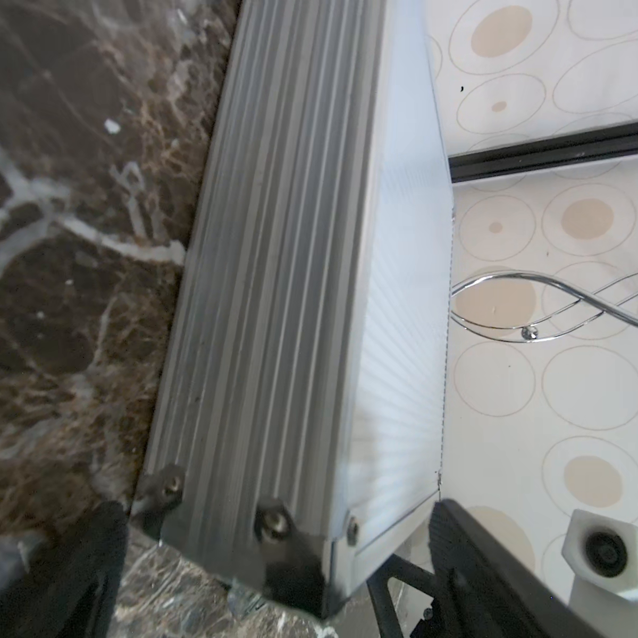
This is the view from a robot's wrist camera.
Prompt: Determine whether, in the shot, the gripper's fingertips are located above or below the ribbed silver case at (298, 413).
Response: below

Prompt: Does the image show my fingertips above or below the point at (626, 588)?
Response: above

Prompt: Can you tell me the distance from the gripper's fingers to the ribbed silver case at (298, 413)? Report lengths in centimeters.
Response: 3.1

